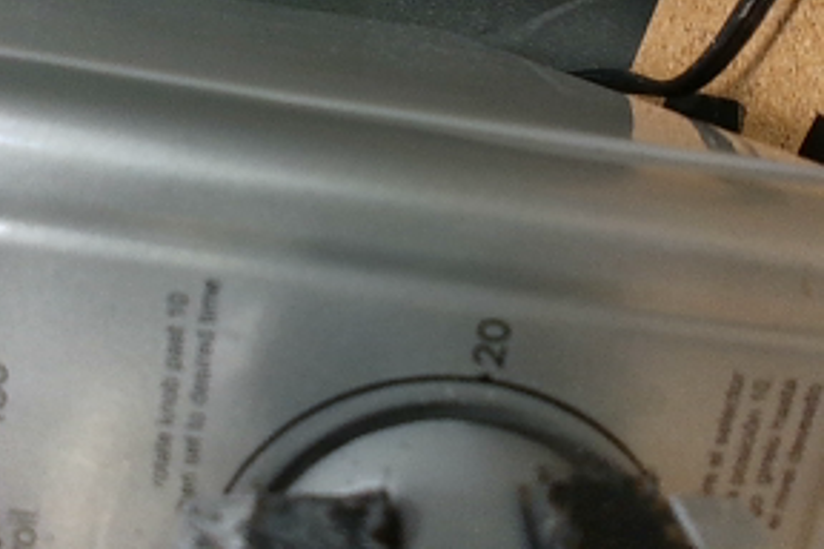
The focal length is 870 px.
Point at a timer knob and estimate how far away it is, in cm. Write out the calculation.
Pixel: (439, 450)
Edges: (293, 484), (519, 484)
Apparent size = 519 - 293 = 226 px
Actual size ≈ 1.9 cm
Depth = focal length * actual size / apparent size = 870 * 1.9 / 226 = 7.3 cm
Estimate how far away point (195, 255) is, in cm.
7.0
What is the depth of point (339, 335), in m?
0.07
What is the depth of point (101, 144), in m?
0.07
